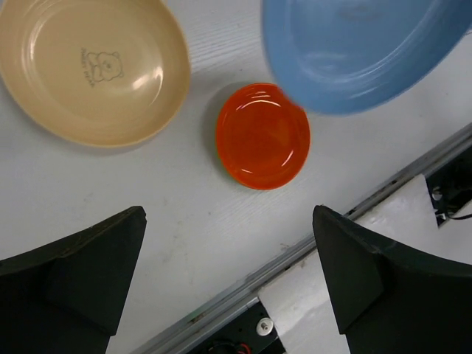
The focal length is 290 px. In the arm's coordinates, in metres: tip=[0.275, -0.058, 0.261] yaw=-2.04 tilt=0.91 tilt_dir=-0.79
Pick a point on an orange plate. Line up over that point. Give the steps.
Orange plate: at (262, 130)
Where the gripper would land: (164, 186)
Gap right in the image ~ 0.140 m
Gap up in the image ~ 0.076 m
Image right, in the arm's axes = (cos(yaw), sin(yaw)) = (cos(-2.04), sin(-2.04)) = (-0.452, -0.892)
Image up, in the arm's axes = (-sin(yaw), cos(yaw)) = (0.892, -0.452)
Move = gap right * image right + gap up * image up = 0.140 * (-0.452, -0.892) + 0.076 * (0.892, -0.452) = (0.005, -0.159) m
New position = tip + move = (0.275, -0.058) + (0.005, -0.159) = (0.280, -0.217) m
Distance to move = sqrt(0.005**2 + (-0.159)**2) = 0.159 m
Lined up already (within 0.02 m)? 0.159 >= 0.02, so no
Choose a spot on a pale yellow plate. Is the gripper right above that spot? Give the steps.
Pale yellow plate: at (97, 69)
Where the gripper would land: (164, 186)
Gap right in the image ~ -0.077 m
Gap up in the image ~ 0.140 m
Image right, in the arm's axes = (cos(yaw), sin(yaw)) = (cos(-2.04), sin(-2.04)) = (-0.452, -0.892)
Image up, in the arm's axes = (-sin(yaw), cos(yaw)) = (0.892, -0.452)
Move = gap right * image right + gap up * image up = -0.077 * (-0.452, -0.892) + 0.140 * (0.892, -0.452) = (0.160, 0.005) m
New position = tip + move = (0.275, -0.058) + (0.160, 0.005) = (0.435, -0.053) m
Distance to move = sqrt(0.160**2 + 0.005**2) = 0.160 m
Lined up (within 0.02 m)? 0.160 >= 0.02, so no
